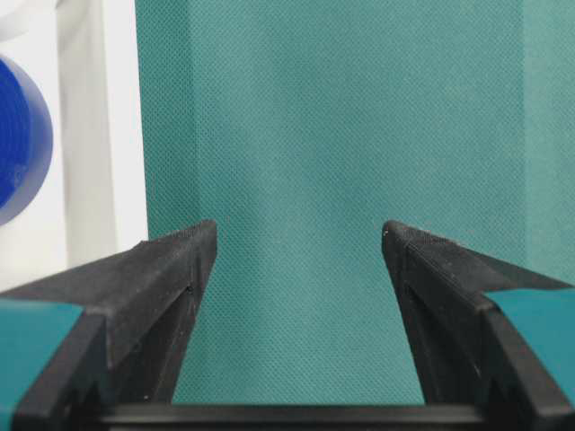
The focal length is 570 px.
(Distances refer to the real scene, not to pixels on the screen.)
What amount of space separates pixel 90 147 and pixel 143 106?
0.03 meters

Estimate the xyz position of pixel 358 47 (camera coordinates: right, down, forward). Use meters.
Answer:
(0.031, -0.065, 0.224)

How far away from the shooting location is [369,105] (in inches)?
8.80

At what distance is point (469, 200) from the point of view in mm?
222

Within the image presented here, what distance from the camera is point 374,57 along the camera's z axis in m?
0.22

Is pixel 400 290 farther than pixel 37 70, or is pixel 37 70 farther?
pixel 37 70

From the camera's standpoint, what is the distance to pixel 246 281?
0.731 ft

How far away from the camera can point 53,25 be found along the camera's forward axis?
0.23 m

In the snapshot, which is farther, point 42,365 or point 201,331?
point 201,331

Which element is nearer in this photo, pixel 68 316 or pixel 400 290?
pixel 68 316

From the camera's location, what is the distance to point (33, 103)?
0.692ft

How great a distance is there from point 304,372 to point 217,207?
0.07 m

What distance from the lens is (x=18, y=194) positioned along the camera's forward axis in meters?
0.21

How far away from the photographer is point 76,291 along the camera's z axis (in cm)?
10.3

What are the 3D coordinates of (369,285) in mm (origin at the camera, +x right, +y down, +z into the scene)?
(36, 29, 222)

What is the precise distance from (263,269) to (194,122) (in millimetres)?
64

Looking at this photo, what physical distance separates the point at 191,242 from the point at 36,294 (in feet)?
0.17

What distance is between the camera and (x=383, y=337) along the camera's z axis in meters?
0.22

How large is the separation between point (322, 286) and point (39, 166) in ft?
0.38

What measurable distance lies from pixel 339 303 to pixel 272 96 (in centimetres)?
8.5

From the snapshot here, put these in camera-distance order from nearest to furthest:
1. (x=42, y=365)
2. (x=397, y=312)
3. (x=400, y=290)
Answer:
(x=42, y=365) < (x=400, y=290) < (x=397, y=312)

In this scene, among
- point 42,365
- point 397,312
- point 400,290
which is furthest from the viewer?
point 397,312

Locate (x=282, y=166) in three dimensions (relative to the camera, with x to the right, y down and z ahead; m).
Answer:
(0.002, -0.018, 0.224)
